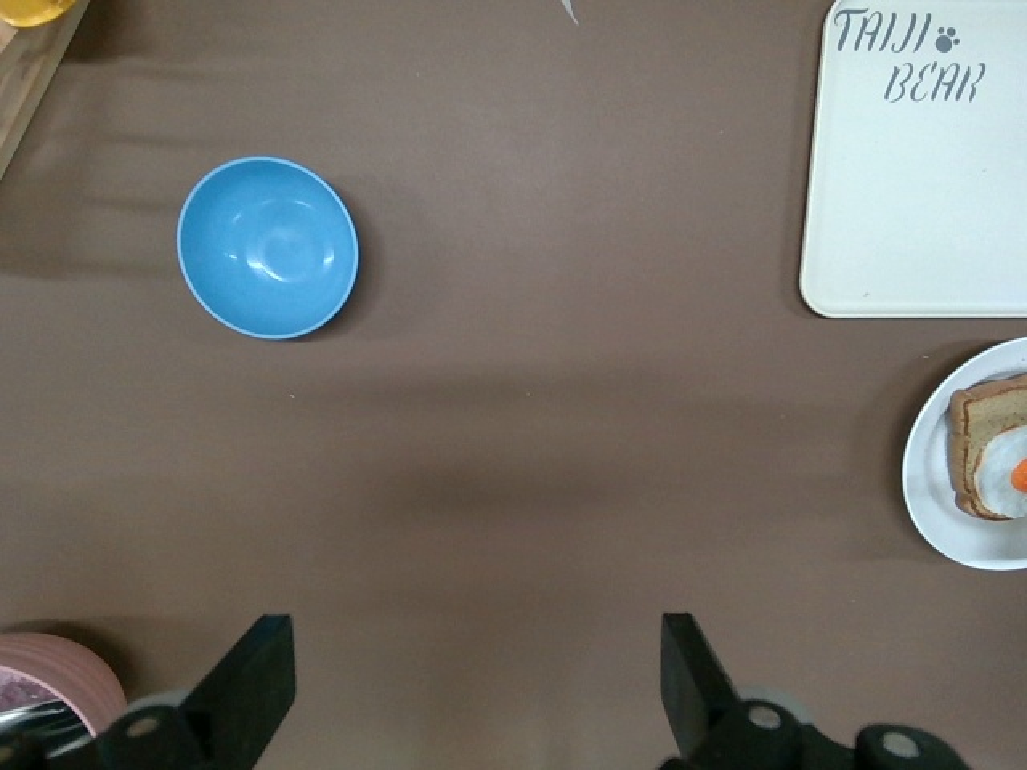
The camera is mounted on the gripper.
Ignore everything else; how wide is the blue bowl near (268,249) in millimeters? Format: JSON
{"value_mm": 130}
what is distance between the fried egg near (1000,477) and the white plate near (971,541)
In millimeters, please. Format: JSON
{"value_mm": 70}
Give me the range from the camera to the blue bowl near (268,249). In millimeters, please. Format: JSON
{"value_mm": 504}
